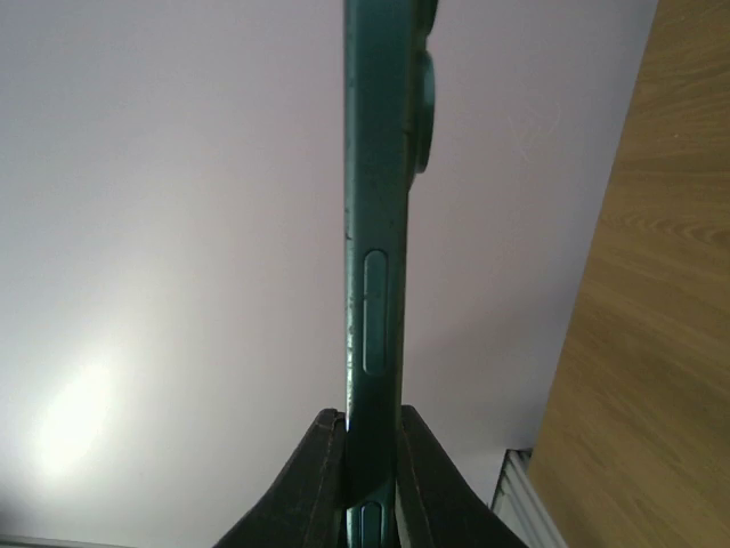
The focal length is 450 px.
Q: Give me the range from the camera to the case at (376, 228). Give it in centimeters. Tell me briefly.
A: Maybe 5.9cm.
Q: which of the point at (342, 473) and the point at (679, 42) does the camera see from farther away
Tell me briefly.
A: The point at (679, 42) is more distant.
Q: The point at (234, 201) — depth, in centimeters? Tell me briefly.
A: The depth is 63.4cm.
Q: What distance is there between the point at (679, 42) and the case at (376, 228), in centimeters? Tell me briefly.
A: About 62.1cm.
